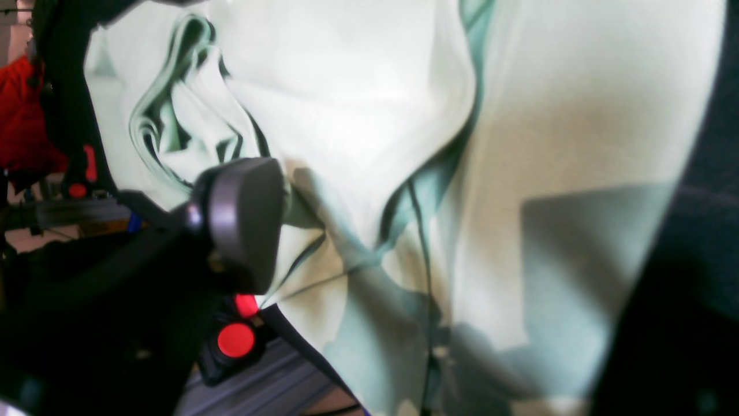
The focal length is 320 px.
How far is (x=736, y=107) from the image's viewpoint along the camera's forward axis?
0.06m
